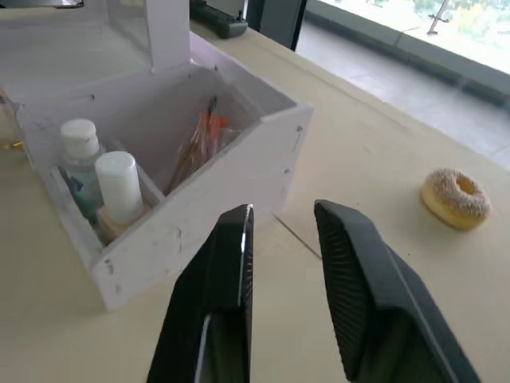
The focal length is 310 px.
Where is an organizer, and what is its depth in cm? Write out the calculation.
Location: (121, 67)
Endpoints: (39, 175), (245, 69)
Size in pixels = sqrt((245 - 39)^2 + (175 - 69)^2) = 232 px
Actual size ≈ 20.0 cm
Distance from the camera = focal length * actual size / size in pixels = 310 * 20.0 / 232 = 26.7 cm
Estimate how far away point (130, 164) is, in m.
0.196
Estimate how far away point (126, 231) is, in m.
0.207
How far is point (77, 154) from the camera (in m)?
0.226
